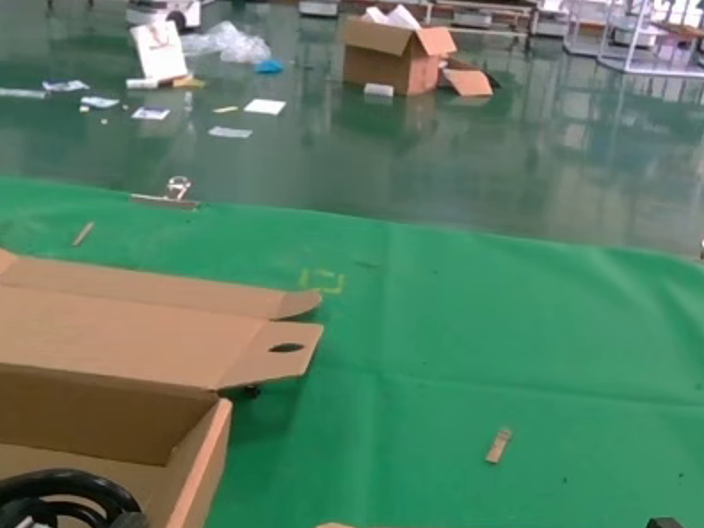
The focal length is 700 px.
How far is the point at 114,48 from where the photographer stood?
4.51 m

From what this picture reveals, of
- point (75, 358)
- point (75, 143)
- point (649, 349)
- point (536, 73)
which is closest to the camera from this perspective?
point (75, 358)

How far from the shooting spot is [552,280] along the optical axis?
2.161 ft

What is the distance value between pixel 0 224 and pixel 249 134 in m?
2.88

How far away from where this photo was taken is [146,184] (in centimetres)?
287.5

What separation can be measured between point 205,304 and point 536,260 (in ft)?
1.08

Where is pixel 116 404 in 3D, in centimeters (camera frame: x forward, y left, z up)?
(39.9, 13.4, -8.0)

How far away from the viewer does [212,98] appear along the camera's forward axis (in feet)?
12.66

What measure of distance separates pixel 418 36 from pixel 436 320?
12.042 ft

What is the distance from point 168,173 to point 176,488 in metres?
2.79

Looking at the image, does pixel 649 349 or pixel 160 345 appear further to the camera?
pixel 649 349

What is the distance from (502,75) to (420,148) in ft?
4.96

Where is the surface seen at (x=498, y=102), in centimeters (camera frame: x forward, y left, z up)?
(421.3, -89.6, 98.9)

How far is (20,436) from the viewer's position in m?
0.41

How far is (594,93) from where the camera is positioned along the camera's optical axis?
4.51 m

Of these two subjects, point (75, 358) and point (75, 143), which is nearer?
point (75, 358)

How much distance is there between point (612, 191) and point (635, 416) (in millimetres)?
3027

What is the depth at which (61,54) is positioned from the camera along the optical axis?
4.32m

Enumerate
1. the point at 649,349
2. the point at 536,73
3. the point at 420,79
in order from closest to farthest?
the point at 649,349 → the point at 420,79 → the point at 536,73

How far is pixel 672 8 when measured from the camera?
198.64 inches

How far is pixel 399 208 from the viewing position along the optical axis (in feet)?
9.56

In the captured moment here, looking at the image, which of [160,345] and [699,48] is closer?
[160,345]

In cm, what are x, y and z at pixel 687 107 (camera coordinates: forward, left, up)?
(432.5, -211.6, 98.8)
